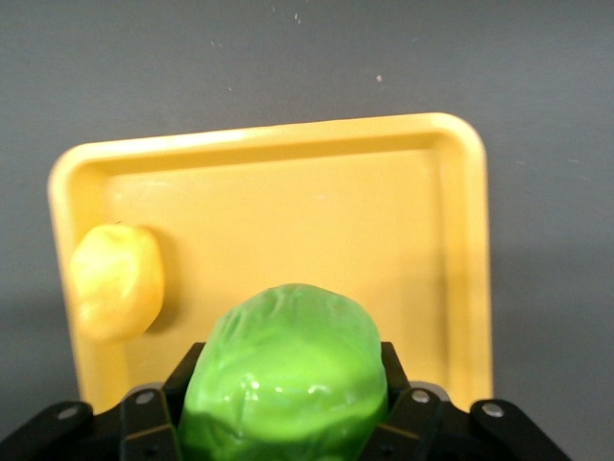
Prompt: Would you say point (x=251, y=261) is behind the spot at (x=286, y=370), depth-wise, from the camera's view?
Response: yes

Prompt: How much depth separates point (x=301, y=373) from point (x=262, y=128)?
Response: Depth difference is 17.0 centimetres.

Prompt: How far back from the lens is point (x=151, y=326)?
Response: 31.7 centimetres, roughly.

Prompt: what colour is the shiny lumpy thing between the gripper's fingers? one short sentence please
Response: it's bright green.

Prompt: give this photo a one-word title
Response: gripping

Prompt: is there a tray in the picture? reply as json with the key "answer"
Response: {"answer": "yes"}

